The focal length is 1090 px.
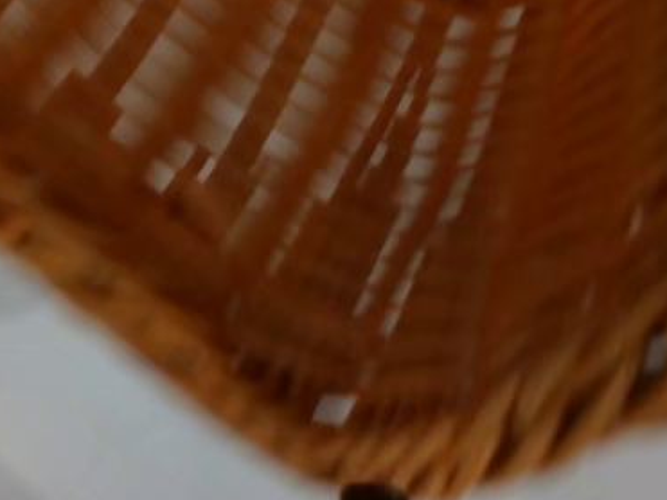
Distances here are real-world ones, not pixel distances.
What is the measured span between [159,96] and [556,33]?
0.222ft

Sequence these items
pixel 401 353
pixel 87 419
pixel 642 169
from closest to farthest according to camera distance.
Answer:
1. pixel 642 169
2. pixel 401 353
3. pixel 87 419

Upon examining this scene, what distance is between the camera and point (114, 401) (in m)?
0.390

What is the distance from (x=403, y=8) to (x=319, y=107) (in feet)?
0.084

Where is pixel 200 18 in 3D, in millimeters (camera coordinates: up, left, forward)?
(42, 24, 197)

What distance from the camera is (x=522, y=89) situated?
188mm

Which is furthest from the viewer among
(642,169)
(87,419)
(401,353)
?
(87,419)

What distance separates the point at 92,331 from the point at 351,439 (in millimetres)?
213

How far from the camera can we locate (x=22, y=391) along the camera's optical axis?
1.363ft

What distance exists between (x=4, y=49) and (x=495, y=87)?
84 mm

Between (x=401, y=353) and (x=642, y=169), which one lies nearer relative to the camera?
(x=642, y=169)

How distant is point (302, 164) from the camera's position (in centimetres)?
19.3

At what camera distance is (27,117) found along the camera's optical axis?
0.176 m

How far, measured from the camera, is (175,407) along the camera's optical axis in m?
0.374

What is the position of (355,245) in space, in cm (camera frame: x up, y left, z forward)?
(0.1, -0.4, 18.8)

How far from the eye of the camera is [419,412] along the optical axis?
0.527 ft

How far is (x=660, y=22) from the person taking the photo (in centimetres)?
15.1

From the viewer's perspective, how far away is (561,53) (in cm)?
18.1

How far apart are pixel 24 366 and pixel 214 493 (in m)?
0.086

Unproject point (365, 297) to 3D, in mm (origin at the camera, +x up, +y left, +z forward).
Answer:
(-8, -5, 184)

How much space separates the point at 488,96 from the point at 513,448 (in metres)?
0.071

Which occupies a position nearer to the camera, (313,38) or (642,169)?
(642,169)
